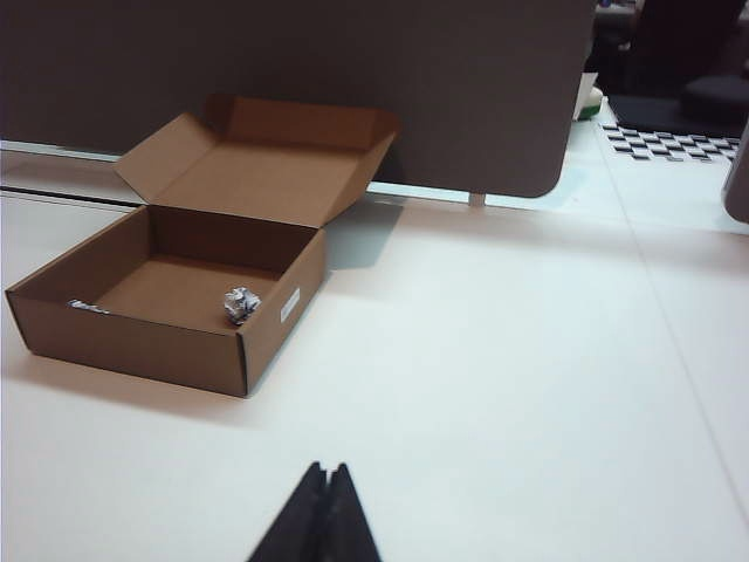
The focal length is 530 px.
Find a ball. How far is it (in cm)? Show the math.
Pixel: (240, 305)
Edges: (227, 314), (252, 293)
Size in pixels = sqrt((252 - 227)^2 + (314 - 293)^2) = 33 px
True size: about 3.0 cm
Depth = focal length * true size / size in pixels = 530 * 3.0 / 33 = 48.2 cm
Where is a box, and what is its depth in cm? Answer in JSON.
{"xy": [153, 340], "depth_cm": 40.6}
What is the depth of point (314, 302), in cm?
53.2
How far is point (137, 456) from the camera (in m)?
0.367
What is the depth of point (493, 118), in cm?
67.5
